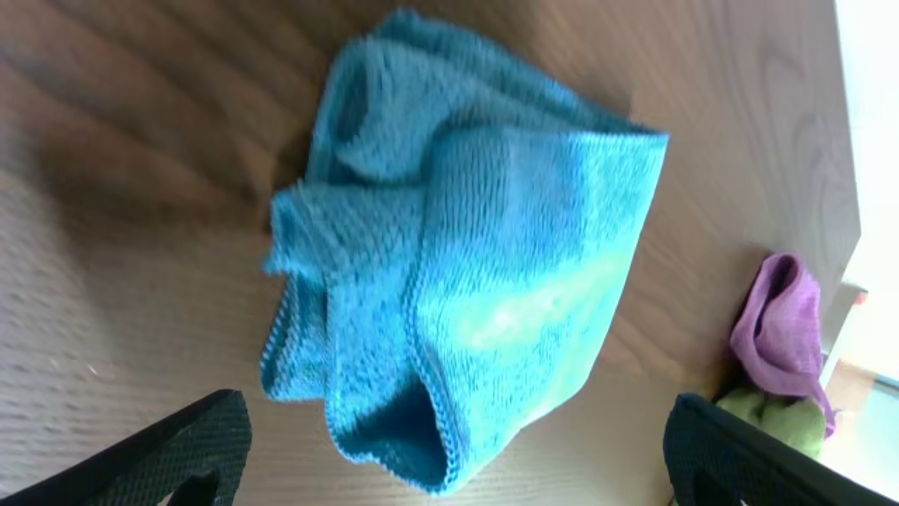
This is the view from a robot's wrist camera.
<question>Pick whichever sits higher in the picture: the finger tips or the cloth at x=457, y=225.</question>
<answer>The cloth at x=457, y=225.</answer>
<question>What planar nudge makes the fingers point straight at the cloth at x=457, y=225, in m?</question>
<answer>0.002 m to the right and 0.022 m up.</answer>
